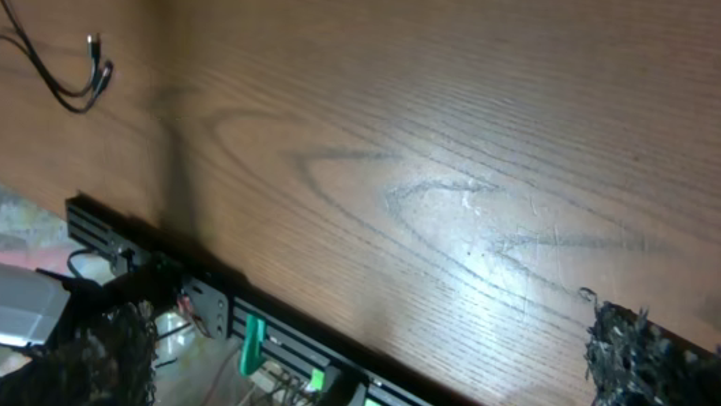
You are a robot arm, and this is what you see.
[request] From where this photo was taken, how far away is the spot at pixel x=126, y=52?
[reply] approximately 0.472 metres
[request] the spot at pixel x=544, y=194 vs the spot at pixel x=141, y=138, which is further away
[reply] the spot at pixel x=141, y=138
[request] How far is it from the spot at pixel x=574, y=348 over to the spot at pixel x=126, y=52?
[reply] approximately 0.518 metres
